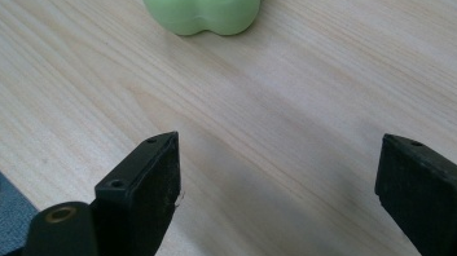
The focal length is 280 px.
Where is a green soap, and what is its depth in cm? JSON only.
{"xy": [197, 1], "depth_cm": 11.7}
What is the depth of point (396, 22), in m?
0.138
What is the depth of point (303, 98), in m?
0.131
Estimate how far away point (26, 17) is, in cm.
15.5
